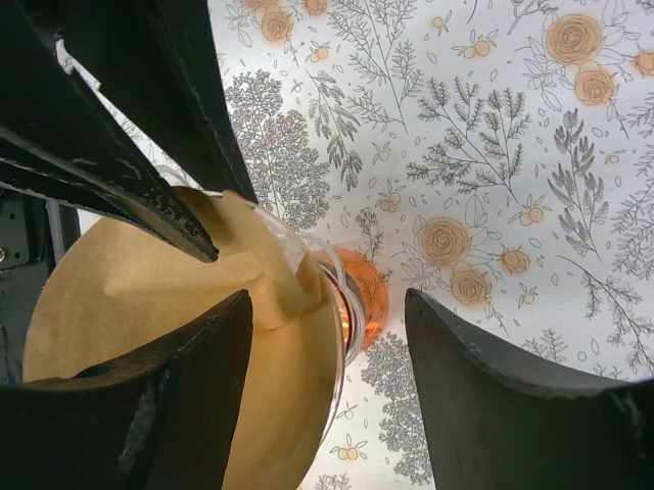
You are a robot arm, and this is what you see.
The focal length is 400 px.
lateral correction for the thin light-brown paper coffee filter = Left: 7 cm.
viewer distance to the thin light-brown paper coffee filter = 14 cm.
